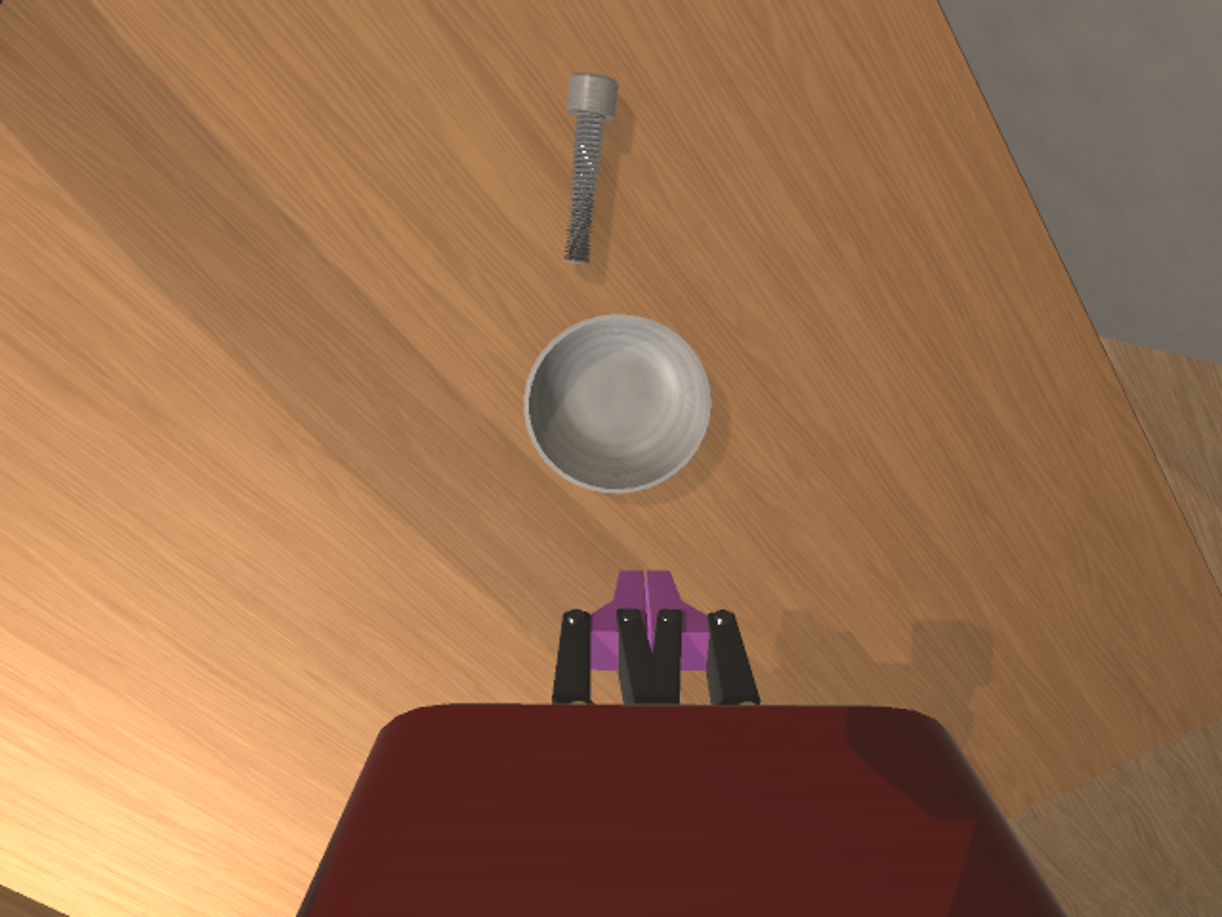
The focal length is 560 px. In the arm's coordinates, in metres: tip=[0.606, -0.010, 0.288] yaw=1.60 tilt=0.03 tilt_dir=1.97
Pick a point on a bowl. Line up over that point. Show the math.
Bowl: at (617, 404)
Going straight down, the gripper lands at: (620, 406)
Error right in the picture ≈ -0.001 m
Error up in the picture ≈ 0.002 m
Picture right, in the arm's axes = (cos(yaw), sin(yaw)) = (cos(1.60), sin(1.60)) = (-0.029, 1.000)
Picture up, in the arm's axes = (-sin(yaw), cos(yaw)) = (-1.000, -0.029)
Move = error right × picture right + error up × picture up = -0.001 × (-0.029, 1.000) + 0.002 × (-1.000, -0.029) = (-0.002, -0.001) m
Goal = tip + move = (0.606, -0.010) + (-0.002, -0.001) = (0.604, -0.011) m
Length of the move = √((-0.002)² + (-0.001)²) = 0.002 m
Lined up before the move (within 0.02 m)? 0.002 < 0.02, so yes
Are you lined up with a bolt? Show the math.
Bolt: at (589, 121)
Going straight down, the gripper lands at: (620, 406)
Error right in the picture ≈ -0.017 m
Error up in the picture ≈ 0.157 m
Picture right, in the arm's axes = (cos(yaw), sin(yaw)) = (cos(1.60), sin(1.60)) = (-0.029, 1.000)
Picture up, in the arm's axes = (-sin(yaw), cos(yaw)) = (-1.000, -0.029)
Move = error right × picture right + error up × picture up = -0.017 × (-0.029, 1.000) + 0.157 × (-1.000, -0.029) = (-0.157, -0.022) m
Goal = tip + move = (0.606, -0.010) + (-0.157, -0.022) = (0.449, -0.032) m
Length of the move = √((-0.157)² + (-0.022)²) = 0.159 m
Lined up (within 0.02 m)? 0.159 ≥ 0.02, so no
